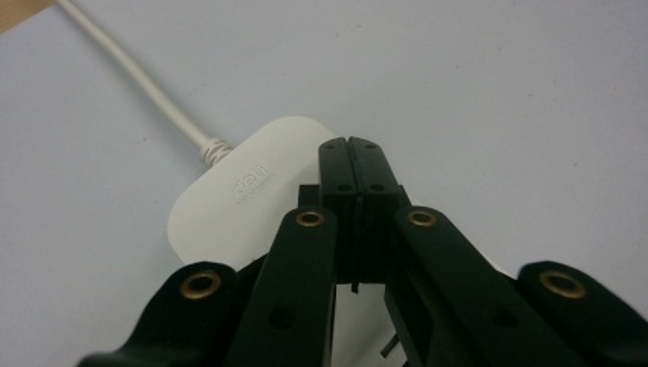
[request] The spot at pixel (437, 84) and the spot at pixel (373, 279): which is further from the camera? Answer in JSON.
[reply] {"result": "spot at pixel (437, 84)"}
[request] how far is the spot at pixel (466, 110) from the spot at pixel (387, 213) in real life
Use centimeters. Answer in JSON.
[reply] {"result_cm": 10.5}
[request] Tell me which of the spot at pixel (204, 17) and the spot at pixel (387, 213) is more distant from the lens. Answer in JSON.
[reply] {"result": "spot at pixel (204, 17)"}
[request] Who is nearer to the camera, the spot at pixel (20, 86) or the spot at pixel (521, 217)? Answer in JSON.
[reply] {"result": "spot at pixel (521, 217)"}
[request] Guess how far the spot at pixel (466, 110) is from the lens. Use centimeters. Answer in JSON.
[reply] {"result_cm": 16.5}
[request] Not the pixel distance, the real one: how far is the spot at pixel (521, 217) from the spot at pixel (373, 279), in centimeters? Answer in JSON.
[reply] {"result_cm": 8.8}
